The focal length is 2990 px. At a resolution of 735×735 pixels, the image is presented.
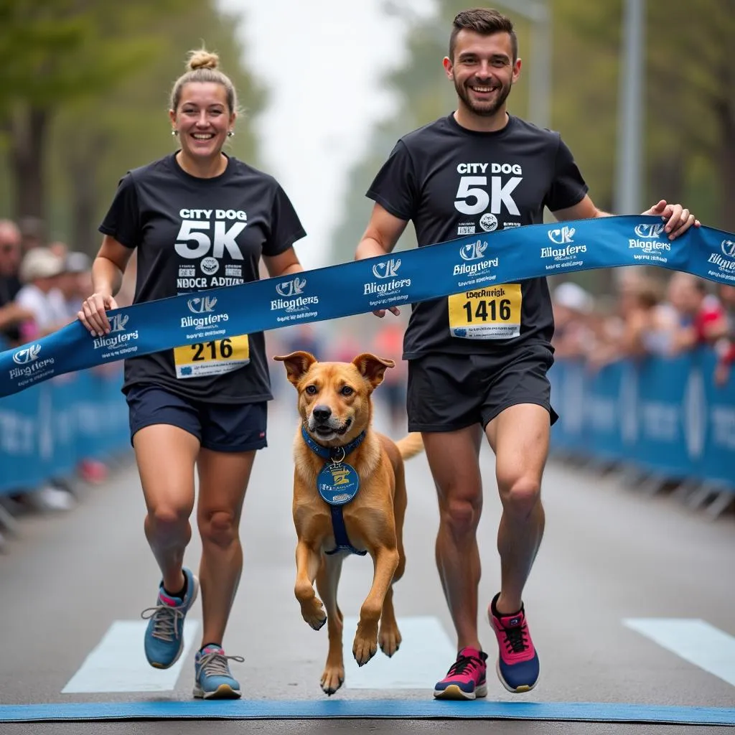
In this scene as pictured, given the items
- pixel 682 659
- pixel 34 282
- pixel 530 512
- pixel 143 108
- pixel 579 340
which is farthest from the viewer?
pixel 143 108

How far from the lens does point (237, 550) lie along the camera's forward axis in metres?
12.6

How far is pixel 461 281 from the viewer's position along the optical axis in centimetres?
1195

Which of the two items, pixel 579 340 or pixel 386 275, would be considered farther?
pixel 579 340

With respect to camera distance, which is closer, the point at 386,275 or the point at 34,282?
the point at 386,275

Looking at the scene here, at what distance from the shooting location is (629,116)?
4878 centimetres

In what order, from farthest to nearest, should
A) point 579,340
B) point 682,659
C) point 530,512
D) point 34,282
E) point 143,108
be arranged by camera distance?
point 143,108
point 579,340
point 34,282
point 682,659
point 530,512

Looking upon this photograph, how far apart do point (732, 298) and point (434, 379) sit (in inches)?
465

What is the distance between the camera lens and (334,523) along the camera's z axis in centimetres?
1162

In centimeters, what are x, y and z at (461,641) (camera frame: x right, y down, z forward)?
(38, 110, 1206)

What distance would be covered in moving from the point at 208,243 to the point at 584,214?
1608 mm

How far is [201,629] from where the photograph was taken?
16437mm

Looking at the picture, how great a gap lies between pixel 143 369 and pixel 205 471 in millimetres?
505

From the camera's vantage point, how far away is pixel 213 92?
1239 centimetres

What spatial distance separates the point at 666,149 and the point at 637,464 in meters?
31.0

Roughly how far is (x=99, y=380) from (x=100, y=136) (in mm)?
31482

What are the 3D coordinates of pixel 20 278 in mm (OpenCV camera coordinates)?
(-3301, -850, 28453)

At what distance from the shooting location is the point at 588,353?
132 feet

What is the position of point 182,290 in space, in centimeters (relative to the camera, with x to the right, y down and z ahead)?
(-77, -32, 1238)

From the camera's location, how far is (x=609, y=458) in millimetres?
37375

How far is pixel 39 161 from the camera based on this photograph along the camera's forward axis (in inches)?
2327

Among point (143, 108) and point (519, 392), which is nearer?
point (519, 392)

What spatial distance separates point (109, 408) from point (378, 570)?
102 feet
